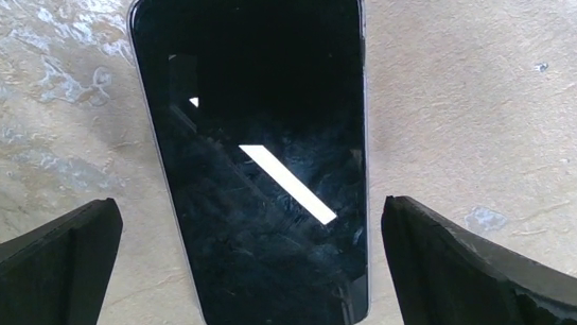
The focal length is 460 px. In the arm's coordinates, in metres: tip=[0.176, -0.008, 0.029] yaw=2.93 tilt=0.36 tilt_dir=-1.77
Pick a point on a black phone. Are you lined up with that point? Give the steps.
Black phone: at (255, 147)
Where the gripper would land: (254, 183)
Gap right in the picture ≈ 0.000 m
Gap up in the picture ≈ 0.014 m
Picture right, in the arm's axes = (cos(yaw), sin(yaw)) = (cos(2.93), sin(2.93)) = (-0.978, 0.210)
Picture up, in the arm's axes = (-sin(yaw), cos(yaw)) = (-0.210, -0.978)
Move = gap right · picture right + gap up · picture up = 0.000 · (-0.978, 0.210) + 0.014 · (-0.210, -0.978) = (-0.003, -0.014) m
Target = tip + move = (0.176, -0.008) + (-0.003, -0.014) = (0.173, -0.022) m
Length of the move = √((-0.003)² + (-0.014)²) = 0.014 m
Lined up (within 0.02 m)? 0.014 < 0.02, so yes
